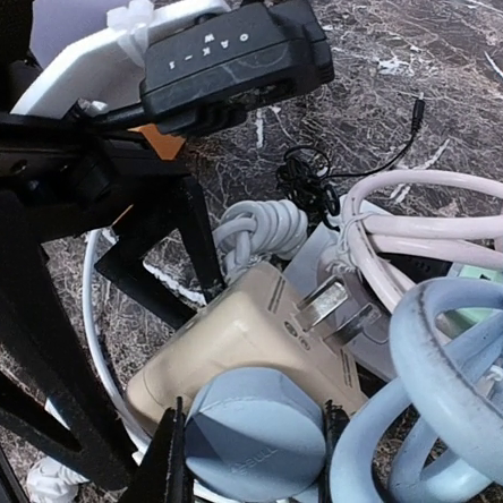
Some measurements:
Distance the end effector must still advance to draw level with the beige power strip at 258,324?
1.6 cm.
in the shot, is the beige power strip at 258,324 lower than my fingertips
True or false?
False.
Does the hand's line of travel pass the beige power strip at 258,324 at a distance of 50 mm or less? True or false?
True.
